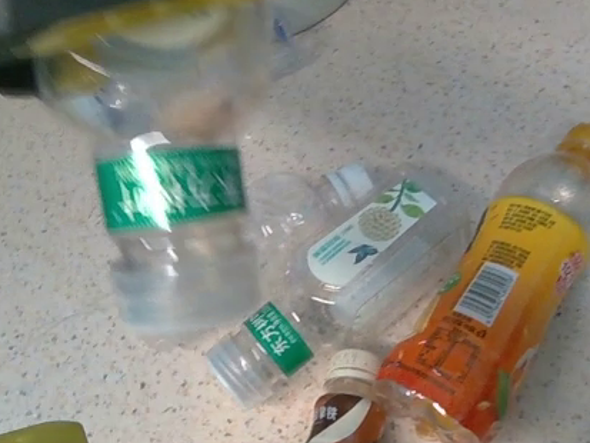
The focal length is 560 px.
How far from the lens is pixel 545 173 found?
292 millimetres

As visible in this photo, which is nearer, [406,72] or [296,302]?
[296,302]

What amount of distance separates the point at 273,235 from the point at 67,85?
0.706ft

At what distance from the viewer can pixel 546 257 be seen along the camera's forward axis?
0.266m

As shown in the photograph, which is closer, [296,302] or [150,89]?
[150,89]

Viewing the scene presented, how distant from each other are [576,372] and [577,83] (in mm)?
225

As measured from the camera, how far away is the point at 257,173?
1.397 feet

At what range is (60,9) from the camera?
11.3cm

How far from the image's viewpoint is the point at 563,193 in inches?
11.03

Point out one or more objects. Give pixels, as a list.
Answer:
- clear green-label bottle [170, 195]

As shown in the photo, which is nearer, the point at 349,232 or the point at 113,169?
the point at 113,169

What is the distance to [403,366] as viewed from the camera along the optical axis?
0.828 feet

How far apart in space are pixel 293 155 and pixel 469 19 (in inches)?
7.76

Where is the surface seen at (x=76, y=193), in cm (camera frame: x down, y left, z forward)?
(-2.1, 17.1, 46.2)

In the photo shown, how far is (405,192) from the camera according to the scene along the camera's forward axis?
309mm

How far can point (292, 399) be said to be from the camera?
0.318m

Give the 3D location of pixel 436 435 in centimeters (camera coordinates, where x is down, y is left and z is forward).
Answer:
(10.4, -6.8, 26.1)

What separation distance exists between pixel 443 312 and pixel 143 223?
6.36 inches
